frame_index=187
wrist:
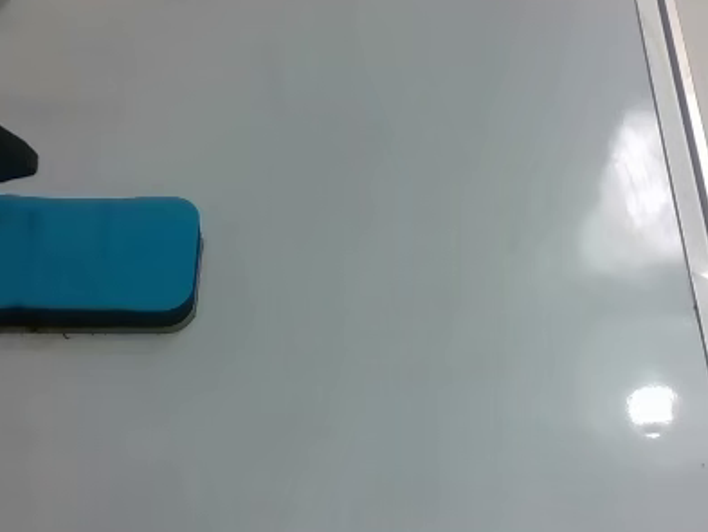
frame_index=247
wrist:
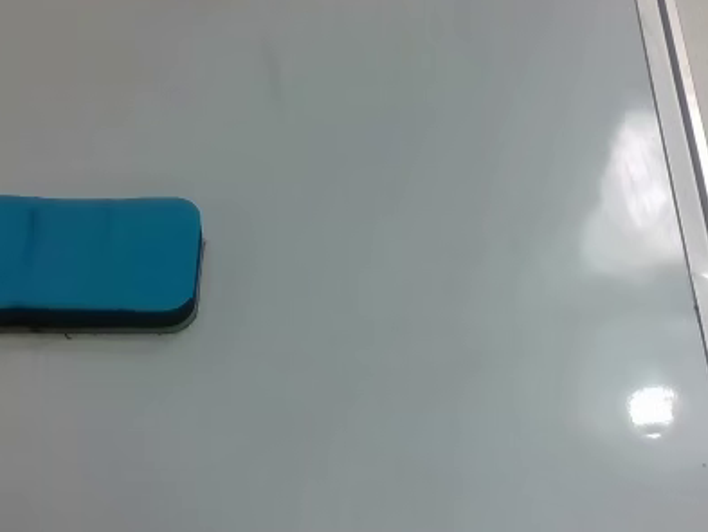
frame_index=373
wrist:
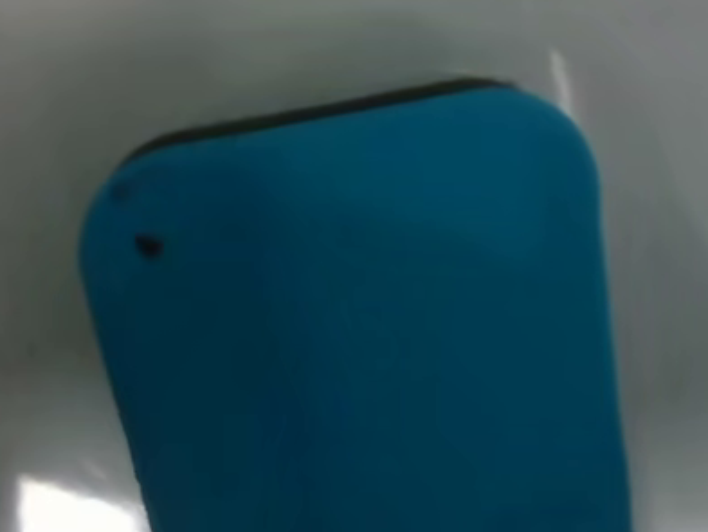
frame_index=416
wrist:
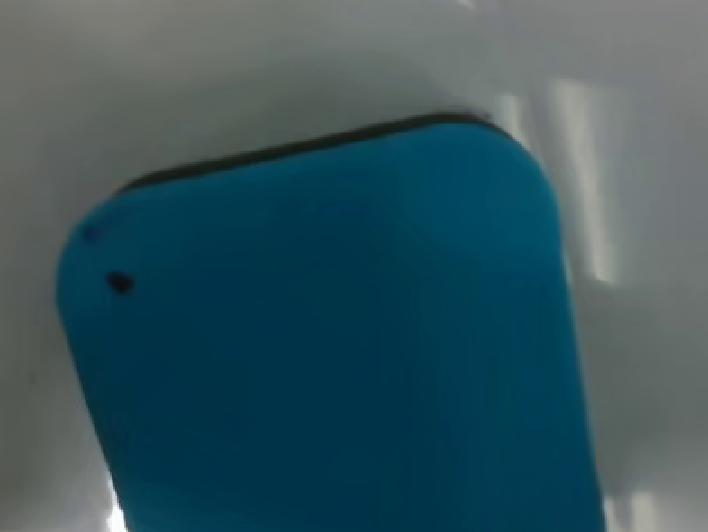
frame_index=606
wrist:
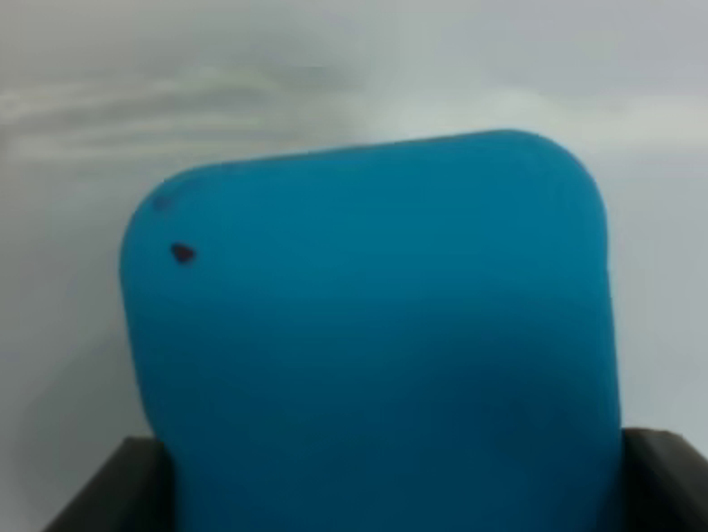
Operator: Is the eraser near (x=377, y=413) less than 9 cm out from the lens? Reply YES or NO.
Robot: NO.
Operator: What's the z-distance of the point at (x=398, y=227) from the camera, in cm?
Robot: That's 11.4 cm.
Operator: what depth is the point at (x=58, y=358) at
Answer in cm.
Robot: Close to 16.3 cm.
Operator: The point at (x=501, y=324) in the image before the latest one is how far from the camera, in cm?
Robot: I'd say 11.0 cm.
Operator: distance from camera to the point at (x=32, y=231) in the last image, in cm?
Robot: It's 16.5 cm away.
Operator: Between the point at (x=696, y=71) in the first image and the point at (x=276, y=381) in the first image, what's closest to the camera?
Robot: That would be the point at (x=276, y=381) in the first image.
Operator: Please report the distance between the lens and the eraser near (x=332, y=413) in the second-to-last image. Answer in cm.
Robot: I'd say 11.0 cm.
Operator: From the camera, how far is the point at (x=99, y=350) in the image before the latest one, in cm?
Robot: Maybe 10.8 cm.
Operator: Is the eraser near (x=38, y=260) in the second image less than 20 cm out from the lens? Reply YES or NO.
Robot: NO.
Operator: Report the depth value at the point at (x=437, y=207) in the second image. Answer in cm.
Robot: Depth: 43.0 cm.
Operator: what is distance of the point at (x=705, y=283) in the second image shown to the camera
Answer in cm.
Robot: Estimated at 41.8 cm.
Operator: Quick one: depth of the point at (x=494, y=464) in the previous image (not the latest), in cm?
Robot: Somewhere near 11.2 cm.
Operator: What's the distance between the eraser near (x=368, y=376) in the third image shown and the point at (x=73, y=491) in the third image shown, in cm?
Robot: About 3.7 cm, straight-line.
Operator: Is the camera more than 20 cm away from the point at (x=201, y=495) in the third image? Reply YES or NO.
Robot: NO.
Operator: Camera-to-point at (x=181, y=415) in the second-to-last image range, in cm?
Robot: Approximately 11.0 cm.
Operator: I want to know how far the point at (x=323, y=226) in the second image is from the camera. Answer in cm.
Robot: Somewhere near 42.2 cm.
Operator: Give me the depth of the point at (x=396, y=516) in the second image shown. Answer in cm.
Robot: The depth is 35.4 cm.
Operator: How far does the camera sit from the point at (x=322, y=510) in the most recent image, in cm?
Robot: I'd estimate 11.5 cm.
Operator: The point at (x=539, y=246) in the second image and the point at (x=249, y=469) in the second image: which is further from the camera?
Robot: The point at (x=539, y=246) in the second image is more distant.
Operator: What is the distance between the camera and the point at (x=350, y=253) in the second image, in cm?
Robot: Roughly 41.5 cm from the viewpoint.
